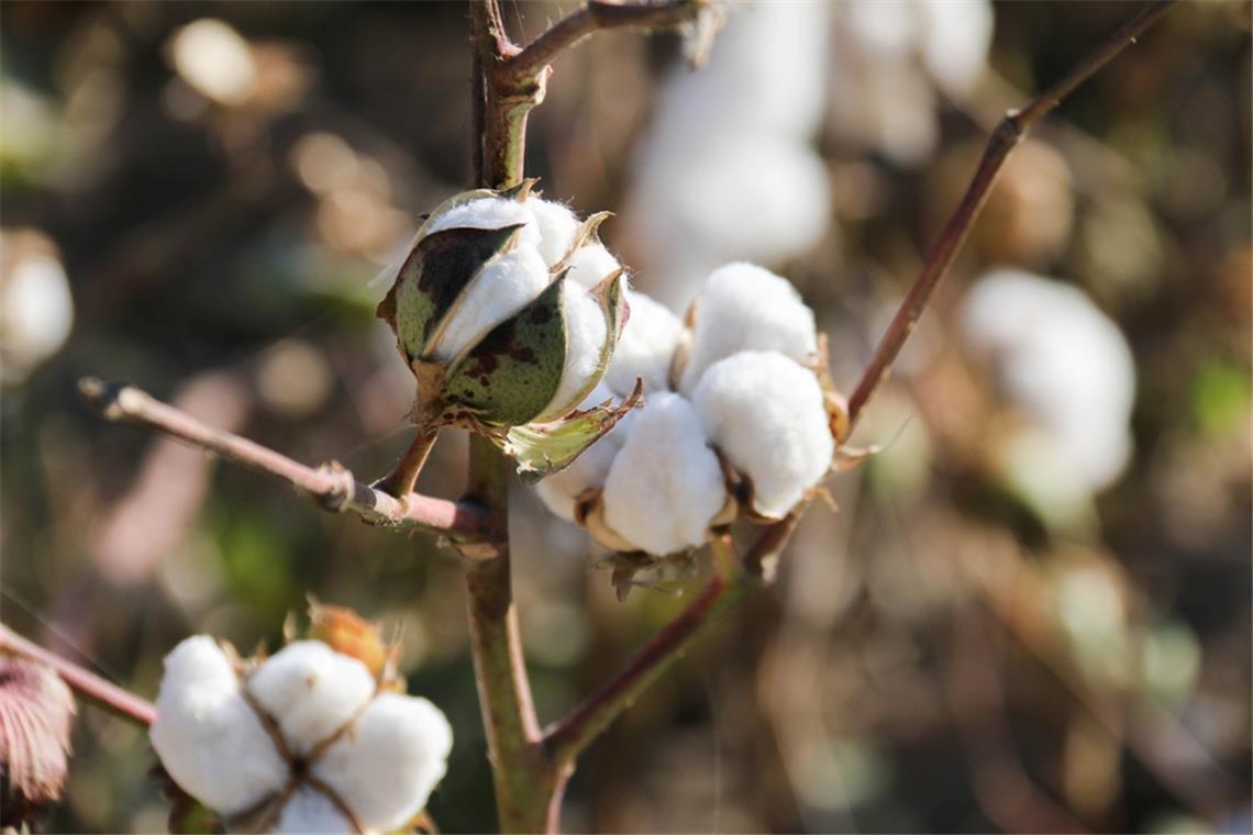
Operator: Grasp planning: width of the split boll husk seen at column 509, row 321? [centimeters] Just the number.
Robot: 3.8
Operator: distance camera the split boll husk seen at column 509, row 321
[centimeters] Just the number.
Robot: 38.7
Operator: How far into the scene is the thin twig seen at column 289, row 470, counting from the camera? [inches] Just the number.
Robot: 14.2
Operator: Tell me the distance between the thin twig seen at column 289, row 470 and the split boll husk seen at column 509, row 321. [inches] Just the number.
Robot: 1.9
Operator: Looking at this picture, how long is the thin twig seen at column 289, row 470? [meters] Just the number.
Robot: 0.067
